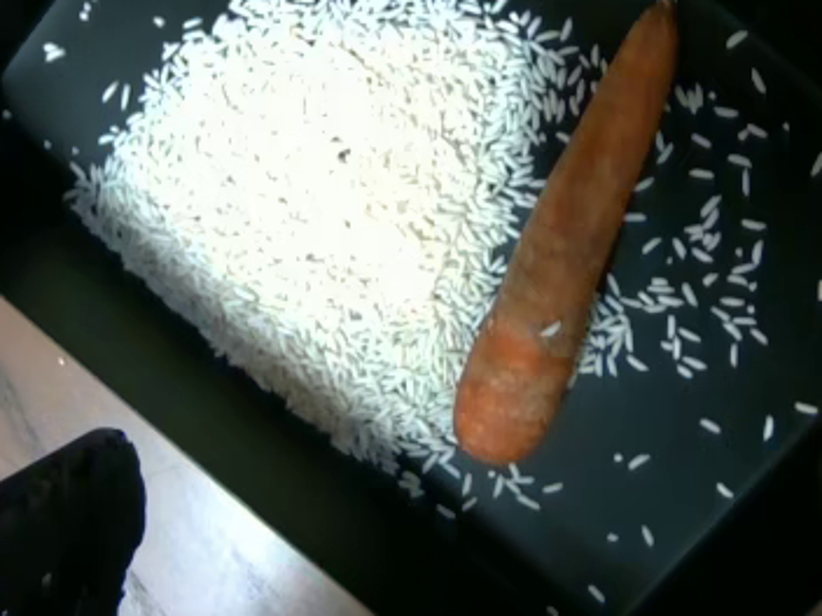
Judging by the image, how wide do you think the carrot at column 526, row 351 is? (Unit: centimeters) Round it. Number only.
2

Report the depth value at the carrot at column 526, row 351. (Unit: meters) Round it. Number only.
0.19

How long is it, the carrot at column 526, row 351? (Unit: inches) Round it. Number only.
5

